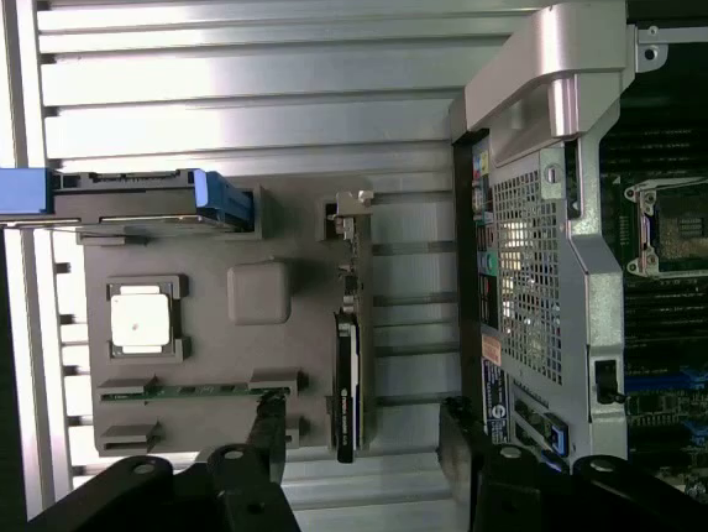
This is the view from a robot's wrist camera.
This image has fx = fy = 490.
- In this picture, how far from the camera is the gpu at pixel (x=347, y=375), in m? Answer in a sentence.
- The gpu at pixel (x=347, y=375) has a depth from the camera of 0.301 m.
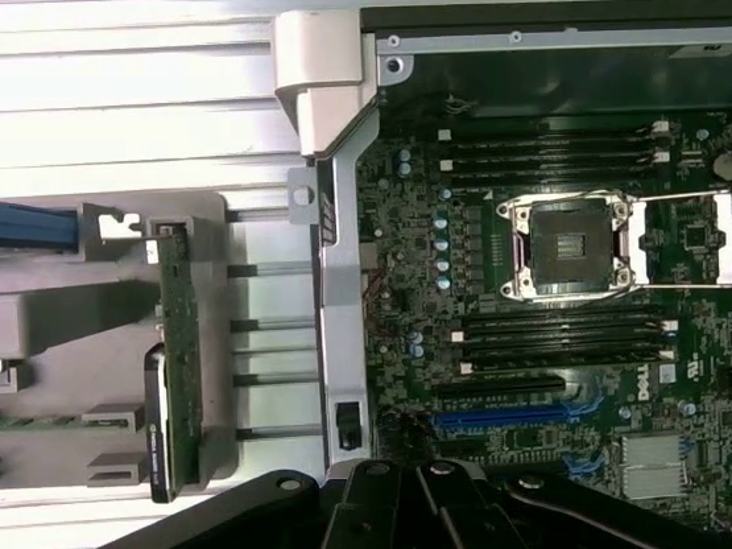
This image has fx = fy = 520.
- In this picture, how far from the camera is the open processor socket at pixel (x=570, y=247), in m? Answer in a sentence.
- The open processor socket at pixel (x=570, y=247) has a depth from the camera of 0.358 m.
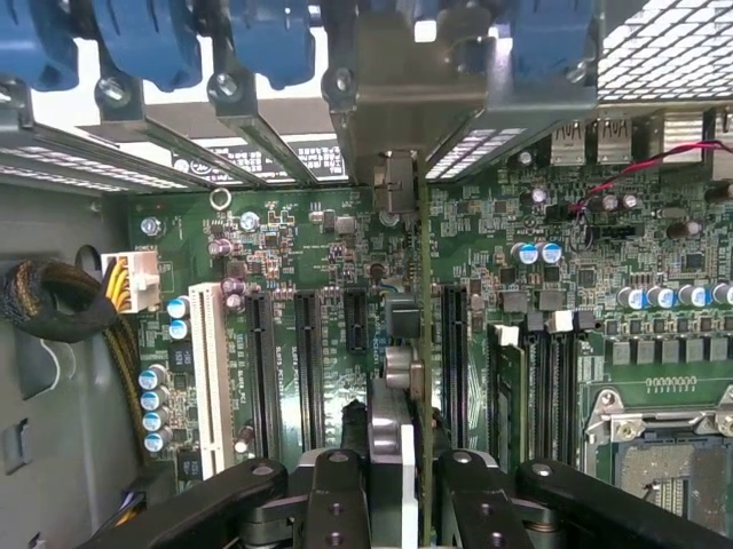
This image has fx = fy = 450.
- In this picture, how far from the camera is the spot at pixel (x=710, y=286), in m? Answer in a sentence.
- The spot at pixel (x=710, y=286) has a depth from the camera of 0.191 m.
